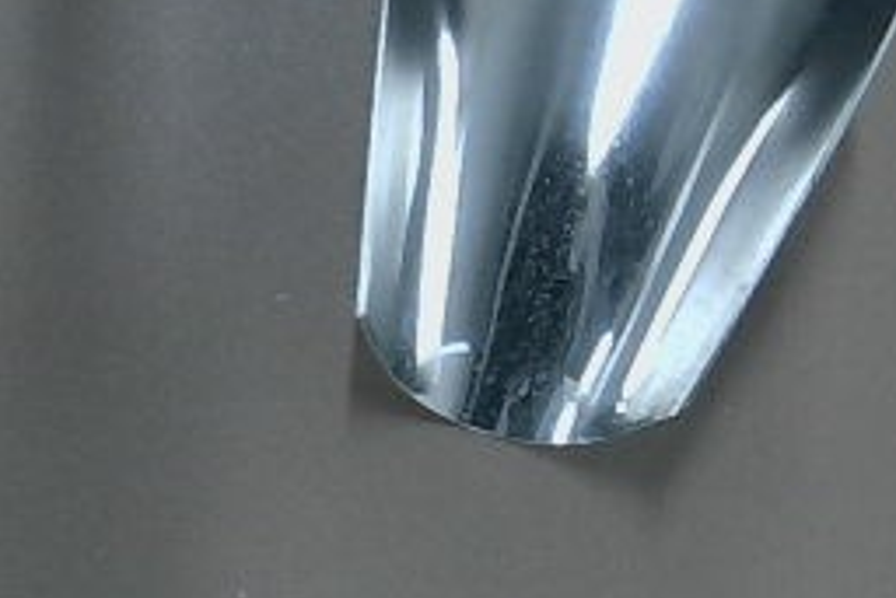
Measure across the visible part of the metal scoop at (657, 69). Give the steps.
Actual span: about 9.1 cm
Endpoints: (382, 35), (858, 95)
Apparent span = sqrt((858 - 382)^2 + (95 - 35)^2) = 480 px
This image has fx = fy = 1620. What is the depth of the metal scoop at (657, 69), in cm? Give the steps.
Distance from the camera = focal length * actual span / apparent span = 1620 * 9.1 / 480 = 30.7 cm
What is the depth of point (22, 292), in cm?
34.9
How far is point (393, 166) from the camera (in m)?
0.324
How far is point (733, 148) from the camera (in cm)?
31.4
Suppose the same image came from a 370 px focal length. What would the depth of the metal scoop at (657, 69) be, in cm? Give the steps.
Distance from the camera = focal length * actual span / apparent span = 370 * 9.1 / 480 = 7.0 cm
